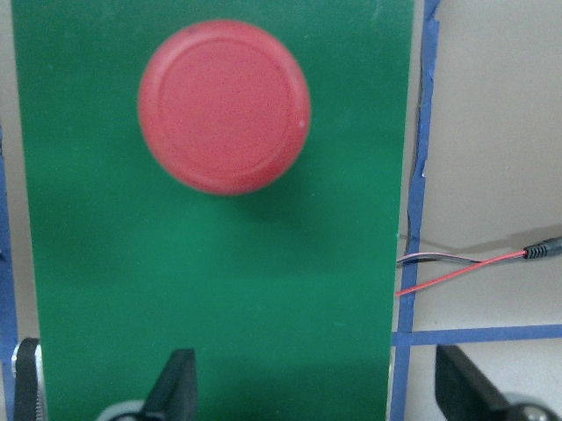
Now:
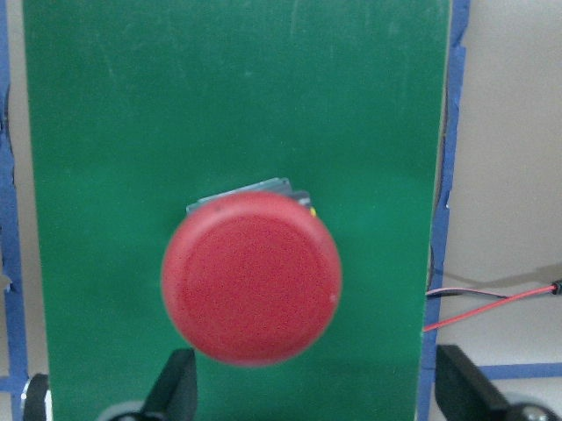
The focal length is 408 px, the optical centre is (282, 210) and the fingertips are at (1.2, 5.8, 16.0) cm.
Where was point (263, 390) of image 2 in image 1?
[248, 355]
